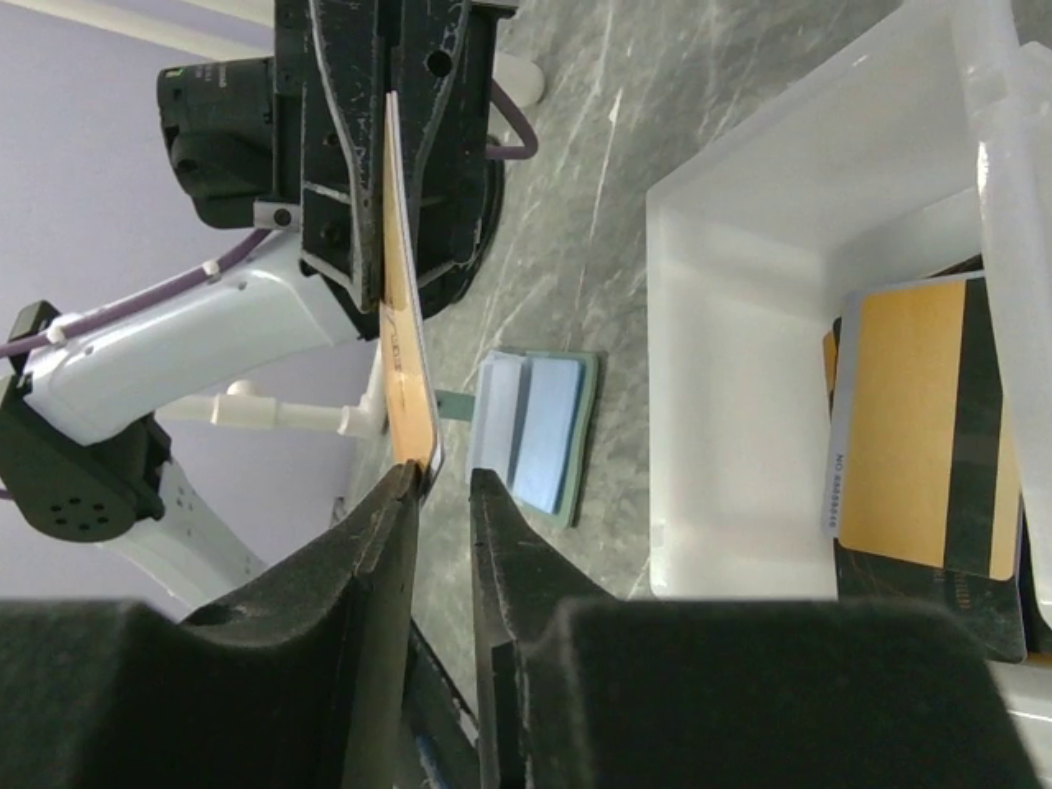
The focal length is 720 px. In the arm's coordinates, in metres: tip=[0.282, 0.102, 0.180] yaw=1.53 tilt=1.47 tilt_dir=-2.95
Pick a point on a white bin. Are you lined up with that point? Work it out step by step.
White bin: pixel (947, 148)
Spot straight below the gripper: (939, 551)
Gap right in the picture ~ 0.047 m
Gap up in the picture ~ 0.106 m
Picture right, in the arm's axes = (cos(yaw), sin(yaw)) = (cos(1.53), sin(1.53)) = (0.041, 0.999)
Picture up, in the arm's axes = (-sin(yaw), cos(yaw)) = (-0.999, 0.041)
Move = gap right * picture right + gap up * picture up = 0.047 * (0.041, 0.999) + 0.106 * (-0.999, 0.041) = (-0.104, 0.051) m
Goal = tip + move = (0.282, 0.102) + (-0.104, 0.051) = (0.178, 0.153) m
Length of the move = sqrt((-0.104)**2 + 0.051**2) = 0.116 m
Lined up (within 0.02 m)? 0.116 >= 0.02, so no
